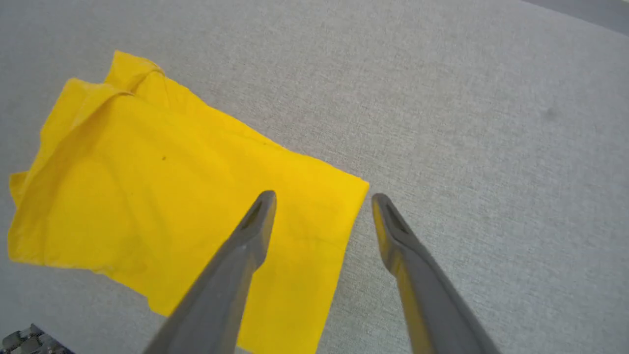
How far is the garment at (186, 196) to the point at (398, 331)?

6.4in.

How far back from the lens is the point at (59, 122)?

5.9in.

How far is the point at (245, 50) from where the picture was taken?

8.7in.

Which of the two, the point at (73, 40) or the garment at (186, 196), is further from the camera?

The point at (73, 40).

For this image, determine the depth of the point at (446, 292).

2.5in.

